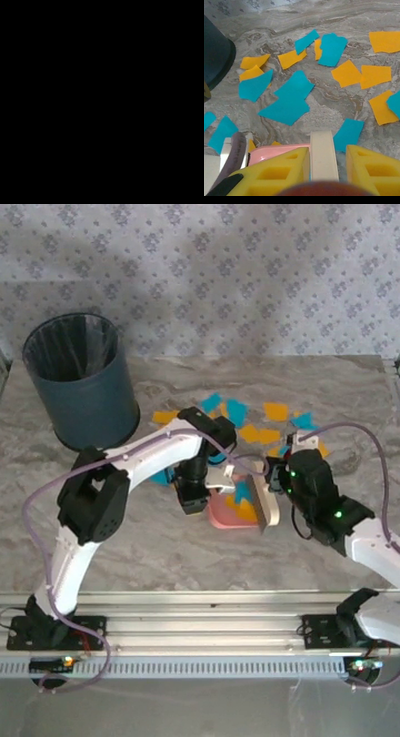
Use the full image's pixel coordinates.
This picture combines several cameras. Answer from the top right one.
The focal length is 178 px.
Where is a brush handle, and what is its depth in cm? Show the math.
Position in the image: (324, 153)
Edges: (310, 156), (336, 155)
Span in the image = sqrt((336 - 310)^2 + (156 - 155)^2) = 26 px
Actual span ≈ 1.3 cm
Distance = focal length * actual span / span in the image = 178 * 1.3 / 26 = 8.9 cm
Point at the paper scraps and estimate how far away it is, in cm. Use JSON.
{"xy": [361, 76], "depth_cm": 31.8}
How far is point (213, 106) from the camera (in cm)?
38.1
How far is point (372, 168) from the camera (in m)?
0.071
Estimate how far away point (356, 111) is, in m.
0.283
